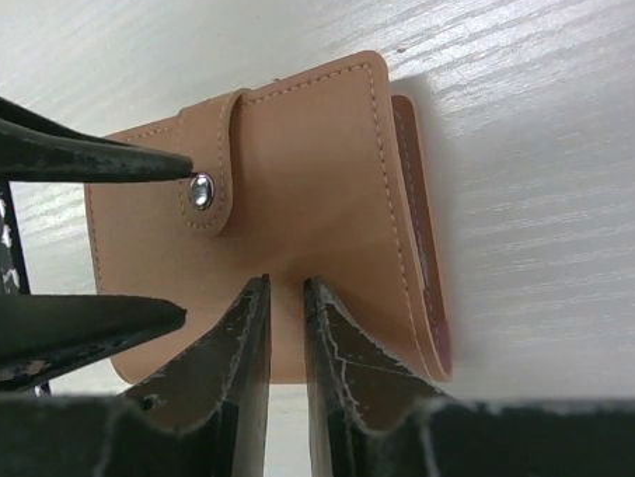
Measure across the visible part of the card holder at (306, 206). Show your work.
Real size ≈ 7.9 cm
Edge pixels: (240, 91), (284, 382)
Size in pixels = √((284 - 240)² + (382 - 91)²) = 294 px
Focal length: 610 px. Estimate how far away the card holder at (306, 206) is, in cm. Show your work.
Distance from the camera = focal length × real size / size in pixels = 610 × 7.9 / 294 = 16.4 cm
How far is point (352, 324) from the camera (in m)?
0.11
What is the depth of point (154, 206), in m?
0.18
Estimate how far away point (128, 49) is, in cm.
20.8
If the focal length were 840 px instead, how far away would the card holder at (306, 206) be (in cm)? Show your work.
Distance from the camera = focal length × real size / size in pixels = 840 × 7.9 / 294 = 22.6 cm
